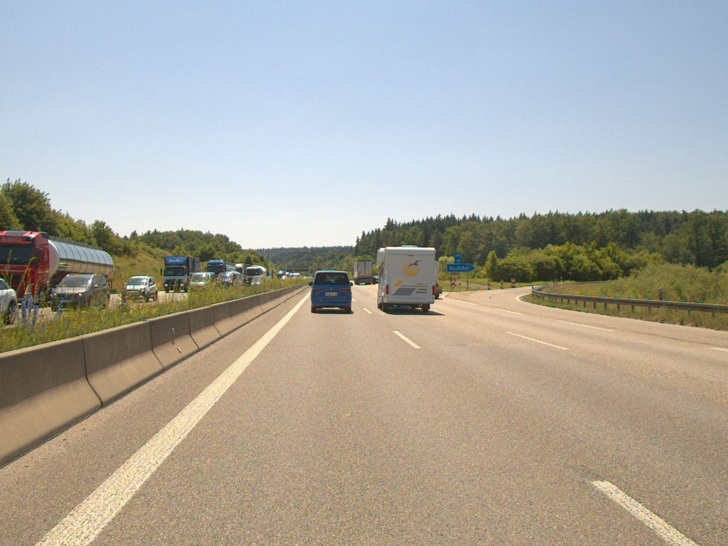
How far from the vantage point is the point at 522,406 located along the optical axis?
946cm

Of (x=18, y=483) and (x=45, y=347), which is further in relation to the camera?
(x=45, y=347)

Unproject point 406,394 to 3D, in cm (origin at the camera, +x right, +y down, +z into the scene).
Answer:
(57, 155, 1033)

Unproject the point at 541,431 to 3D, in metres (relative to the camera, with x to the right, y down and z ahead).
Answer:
(1.82, 1.55, 7.95)

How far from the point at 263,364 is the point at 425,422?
610 centimetres

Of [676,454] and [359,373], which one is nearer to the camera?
[676,454]

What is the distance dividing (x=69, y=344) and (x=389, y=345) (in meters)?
10.3

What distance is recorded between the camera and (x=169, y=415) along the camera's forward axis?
8.61 m

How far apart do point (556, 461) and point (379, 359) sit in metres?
8.26

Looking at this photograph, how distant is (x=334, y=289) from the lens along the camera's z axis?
33654mm

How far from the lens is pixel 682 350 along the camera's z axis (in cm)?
1762

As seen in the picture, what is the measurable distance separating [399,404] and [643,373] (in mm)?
5679

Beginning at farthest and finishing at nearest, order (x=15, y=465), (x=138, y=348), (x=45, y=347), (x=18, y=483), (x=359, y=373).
(x=359, y=373) → (x=138, y=348) → (x=45, y=347) → (x=15, y=465) → (x=18, y=483)

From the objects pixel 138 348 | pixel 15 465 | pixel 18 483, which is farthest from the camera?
pixel 138 348

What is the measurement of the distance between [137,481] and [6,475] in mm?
1049

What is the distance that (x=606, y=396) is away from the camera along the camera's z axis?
34.2 ft

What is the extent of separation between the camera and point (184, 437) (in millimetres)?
7484

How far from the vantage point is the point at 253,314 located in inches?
1141

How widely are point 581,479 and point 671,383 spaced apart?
21.4 ft

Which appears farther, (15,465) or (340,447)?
(340,447)

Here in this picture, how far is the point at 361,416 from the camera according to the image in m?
8.67

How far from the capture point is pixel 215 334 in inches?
735

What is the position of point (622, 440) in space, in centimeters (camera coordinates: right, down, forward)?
(249, 154, 747)
